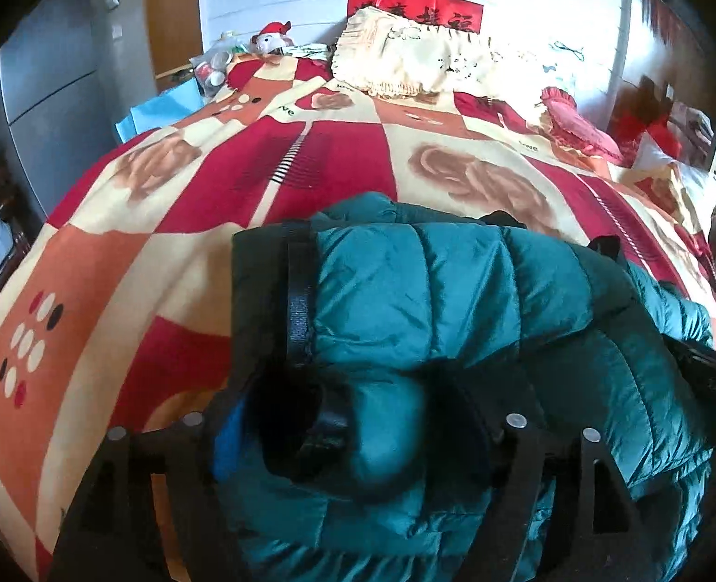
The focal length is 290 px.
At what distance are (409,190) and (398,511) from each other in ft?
0.929

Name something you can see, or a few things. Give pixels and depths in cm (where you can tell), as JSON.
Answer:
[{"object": "teal quilted puffer jacket", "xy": [448, 306], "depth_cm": 11.0}, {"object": "grey cabinet", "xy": [41, 84]}]

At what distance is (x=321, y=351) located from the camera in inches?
3.76

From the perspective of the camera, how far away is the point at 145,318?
176 mm

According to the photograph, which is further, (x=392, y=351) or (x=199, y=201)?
(x=199, y=201)

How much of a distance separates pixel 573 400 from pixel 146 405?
0.236 metres

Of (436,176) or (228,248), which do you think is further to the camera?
(436,176)

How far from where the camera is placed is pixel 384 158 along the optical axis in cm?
33.6

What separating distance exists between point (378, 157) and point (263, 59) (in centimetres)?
65.4

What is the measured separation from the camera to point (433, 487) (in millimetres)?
82

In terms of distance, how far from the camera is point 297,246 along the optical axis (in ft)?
0.349

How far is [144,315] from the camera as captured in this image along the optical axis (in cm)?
17.8

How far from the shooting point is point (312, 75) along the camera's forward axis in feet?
2.077

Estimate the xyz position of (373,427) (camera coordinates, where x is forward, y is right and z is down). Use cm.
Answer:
(8.4, 0.5, 4.4)

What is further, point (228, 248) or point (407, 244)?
point (228, 248)

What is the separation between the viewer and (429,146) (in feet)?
1.229

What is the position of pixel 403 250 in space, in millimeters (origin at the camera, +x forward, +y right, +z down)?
(112, 18, -16)

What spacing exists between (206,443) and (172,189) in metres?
0.338
